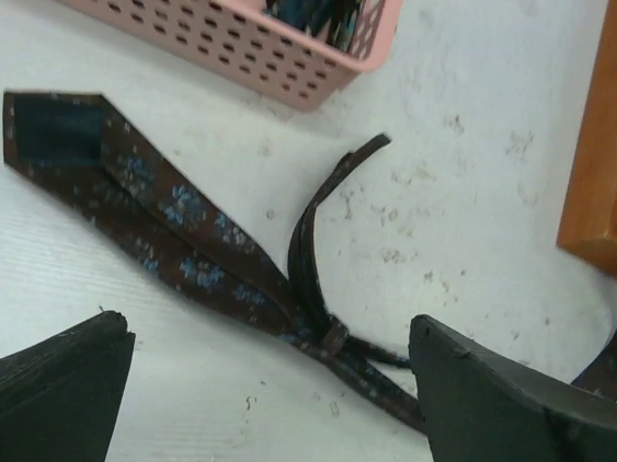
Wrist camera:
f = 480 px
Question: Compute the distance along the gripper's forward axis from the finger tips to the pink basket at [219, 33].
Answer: Approx. 21.2 centimeters

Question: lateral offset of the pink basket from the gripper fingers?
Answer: 3.6 centimeters to the left

